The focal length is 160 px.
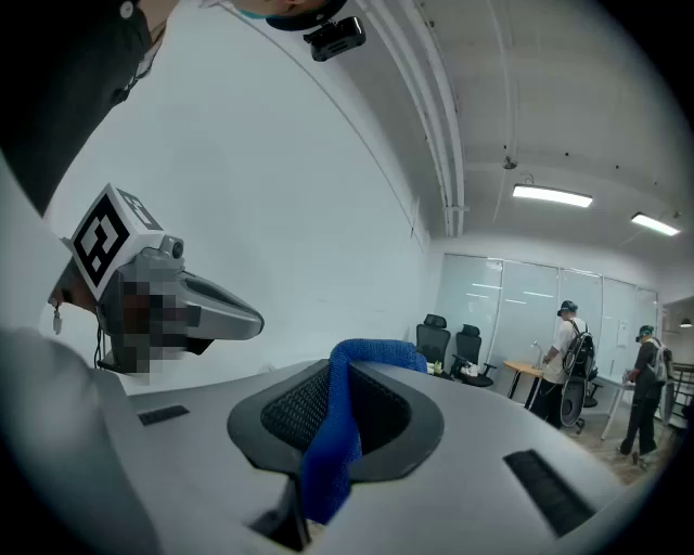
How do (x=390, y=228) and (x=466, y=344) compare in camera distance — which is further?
(x=466, y=344)

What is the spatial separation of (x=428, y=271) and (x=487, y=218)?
5.196 ft

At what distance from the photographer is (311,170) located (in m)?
0.696

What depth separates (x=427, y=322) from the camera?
2.277 metres

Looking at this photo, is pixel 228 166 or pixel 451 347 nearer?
pixel 228 166

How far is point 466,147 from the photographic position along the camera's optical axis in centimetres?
175.1

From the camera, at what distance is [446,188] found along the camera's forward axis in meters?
1.748

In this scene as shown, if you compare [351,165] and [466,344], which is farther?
[466,344]

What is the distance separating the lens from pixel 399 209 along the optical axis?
5.202 ft

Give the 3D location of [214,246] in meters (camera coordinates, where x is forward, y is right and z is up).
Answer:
(0.447, -0.429, 0.104)

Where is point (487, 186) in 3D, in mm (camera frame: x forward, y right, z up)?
(2106, 2452, 1587)

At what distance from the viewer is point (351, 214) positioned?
3.203 feet

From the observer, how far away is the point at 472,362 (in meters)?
2.069

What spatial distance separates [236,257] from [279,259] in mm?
170

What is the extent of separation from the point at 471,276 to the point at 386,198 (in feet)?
7.652

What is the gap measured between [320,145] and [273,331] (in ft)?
3.031

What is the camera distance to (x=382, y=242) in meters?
1.351
